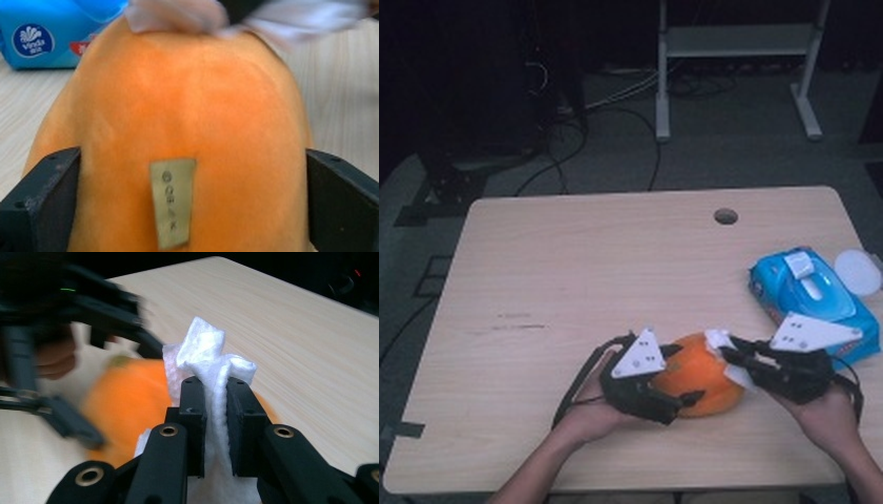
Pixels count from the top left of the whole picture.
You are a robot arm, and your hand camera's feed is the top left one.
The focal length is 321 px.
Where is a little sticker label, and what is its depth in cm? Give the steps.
Position in the image: (174, 204)
Endpoints: (172, 160), (180, 245)
Size in pixels = √((180 − 172)² + (245 − 160)²) = 85 px
Physical size ≈ 1.8 cm
Distance from the camera = focal length × physical size ÷ size in pixels = 321 × 1.8 ÷ 85 = 6.8 cm
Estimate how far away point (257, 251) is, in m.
0.069
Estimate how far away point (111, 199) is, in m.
0.075
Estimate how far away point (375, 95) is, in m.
0.263
